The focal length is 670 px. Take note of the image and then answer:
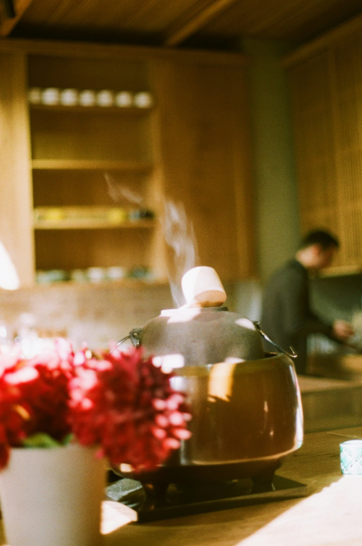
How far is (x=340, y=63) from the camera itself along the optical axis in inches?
157

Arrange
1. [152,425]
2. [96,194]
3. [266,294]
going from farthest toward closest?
[96,194] → [266,294] → [152,425]

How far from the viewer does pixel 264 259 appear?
4418 mm

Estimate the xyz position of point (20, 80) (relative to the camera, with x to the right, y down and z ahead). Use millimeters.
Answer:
(-904, -1083, 3740)

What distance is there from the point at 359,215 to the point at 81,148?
69.1 inches

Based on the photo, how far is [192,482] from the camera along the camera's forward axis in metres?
0.95

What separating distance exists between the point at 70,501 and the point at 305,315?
2.84 meters

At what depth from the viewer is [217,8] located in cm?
348

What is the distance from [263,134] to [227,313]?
3629 millimetres

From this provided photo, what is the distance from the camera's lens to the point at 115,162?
4004 mm

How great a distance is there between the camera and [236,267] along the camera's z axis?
419 centimetres

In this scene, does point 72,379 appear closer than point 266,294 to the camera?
Yes

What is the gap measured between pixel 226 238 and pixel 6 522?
11.4 ft

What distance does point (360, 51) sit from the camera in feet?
12.5

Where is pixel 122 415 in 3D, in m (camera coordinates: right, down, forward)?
(-0.06, 0.15, 0.71)

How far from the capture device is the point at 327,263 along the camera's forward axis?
3602mm

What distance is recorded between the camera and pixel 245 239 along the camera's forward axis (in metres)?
4.22

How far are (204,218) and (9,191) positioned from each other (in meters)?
1.18

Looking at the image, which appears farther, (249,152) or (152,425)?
(249,152)

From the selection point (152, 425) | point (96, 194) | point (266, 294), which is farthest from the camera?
point (96, 194)

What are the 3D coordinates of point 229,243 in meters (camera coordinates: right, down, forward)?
(0.31, -0.18, 4.19)

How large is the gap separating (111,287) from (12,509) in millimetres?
3396

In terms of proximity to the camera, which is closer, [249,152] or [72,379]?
[72,379]
